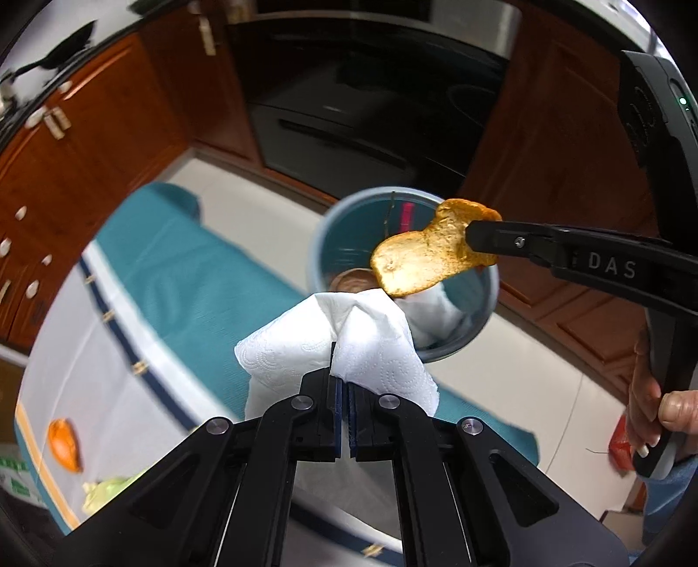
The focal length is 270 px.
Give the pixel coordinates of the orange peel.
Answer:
(430,249)

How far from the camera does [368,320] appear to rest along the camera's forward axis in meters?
0.11

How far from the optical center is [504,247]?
0.394 feet

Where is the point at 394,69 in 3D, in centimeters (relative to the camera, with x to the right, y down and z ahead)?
(8.4, -34.2, 32.2)

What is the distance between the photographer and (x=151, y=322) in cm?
22.2

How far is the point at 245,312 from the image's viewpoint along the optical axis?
0.23m

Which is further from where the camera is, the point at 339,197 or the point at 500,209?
the point at 339,197

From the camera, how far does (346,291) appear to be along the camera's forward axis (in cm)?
45.1

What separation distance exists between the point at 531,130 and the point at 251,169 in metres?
0.87

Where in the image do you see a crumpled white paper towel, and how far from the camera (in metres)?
[371, 343], 0.108 metres

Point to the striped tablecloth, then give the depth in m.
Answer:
(131, 305), 0.230 m

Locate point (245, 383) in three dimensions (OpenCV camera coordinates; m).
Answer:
(-0.079, 0.082, 0.200)

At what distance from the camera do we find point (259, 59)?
1.389 ft

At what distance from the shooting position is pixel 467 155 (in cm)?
39.1

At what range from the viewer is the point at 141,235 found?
27.0 cm

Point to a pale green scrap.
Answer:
(105,489)

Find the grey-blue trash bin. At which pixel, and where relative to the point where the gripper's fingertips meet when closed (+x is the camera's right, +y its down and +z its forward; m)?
[321,249], offset (-0.024, -0.075, 0.188)

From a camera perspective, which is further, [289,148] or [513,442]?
[289,148]

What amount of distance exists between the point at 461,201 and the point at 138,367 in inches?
12.20

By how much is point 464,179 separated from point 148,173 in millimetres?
1169

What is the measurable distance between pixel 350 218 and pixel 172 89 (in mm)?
942

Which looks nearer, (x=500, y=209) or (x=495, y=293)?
(x=495, y=293)
